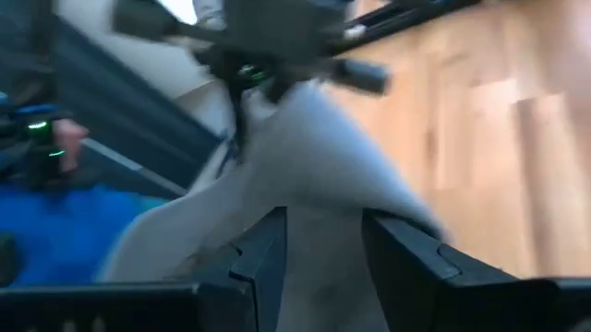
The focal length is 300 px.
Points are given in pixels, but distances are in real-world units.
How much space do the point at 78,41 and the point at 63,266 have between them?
1.680 m

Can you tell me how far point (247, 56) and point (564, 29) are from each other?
1.381ft

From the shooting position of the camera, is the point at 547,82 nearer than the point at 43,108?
Yes

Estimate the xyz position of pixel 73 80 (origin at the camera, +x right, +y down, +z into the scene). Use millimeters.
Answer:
(-1288, -487, 1672)

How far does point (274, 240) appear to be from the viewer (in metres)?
0.077

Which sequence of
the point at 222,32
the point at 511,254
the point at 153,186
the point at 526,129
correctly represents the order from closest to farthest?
the point at 222,32
the point at 511,254
the point at 526,129
the point at 153,186

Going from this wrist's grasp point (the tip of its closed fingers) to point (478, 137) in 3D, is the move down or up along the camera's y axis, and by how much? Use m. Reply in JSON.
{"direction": "up", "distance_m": 0.054}

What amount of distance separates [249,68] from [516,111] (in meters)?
0.333

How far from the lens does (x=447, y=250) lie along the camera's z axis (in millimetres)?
72

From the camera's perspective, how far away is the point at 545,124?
13.05 inches

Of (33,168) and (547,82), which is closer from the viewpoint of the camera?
(547,82)

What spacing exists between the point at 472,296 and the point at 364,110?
48.6 cm

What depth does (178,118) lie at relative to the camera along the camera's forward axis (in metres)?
2.205

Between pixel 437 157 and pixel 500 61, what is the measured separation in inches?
6.46

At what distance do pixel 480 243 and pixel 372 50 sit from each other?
417 mm

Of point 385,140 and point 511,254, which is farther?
point 385,140

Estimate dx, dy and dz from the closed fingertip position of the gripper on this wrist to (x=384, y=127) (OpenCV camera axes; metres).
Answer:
(0.119, -0.079, 0.357)

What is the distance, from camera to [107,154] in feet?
5.878

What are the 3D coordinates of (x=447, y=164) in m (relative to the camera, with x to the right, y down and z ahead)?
(0.183, -0.003, 0.375)

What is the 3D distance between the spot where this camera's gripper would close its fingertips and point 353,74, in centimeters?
14.2

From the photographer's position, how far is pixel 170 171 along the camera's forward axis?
6.970ft

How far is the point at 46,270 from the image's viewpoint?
543mm

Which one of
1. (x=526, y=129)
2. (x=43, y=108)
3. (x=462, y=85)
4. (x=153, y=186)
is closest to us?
(x=526, y=129)

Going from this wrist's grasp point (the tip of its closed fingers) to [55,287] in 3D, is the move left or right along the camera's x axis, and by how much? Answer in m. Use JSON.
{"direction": "left", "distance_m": 0.040}

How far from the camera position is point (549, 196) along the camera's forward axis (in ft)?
0.965

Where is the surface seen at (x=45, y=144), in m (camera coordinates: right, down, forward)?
(-0.439, -0.039, 0.508)

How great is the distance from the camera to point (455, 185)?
355 millimetres
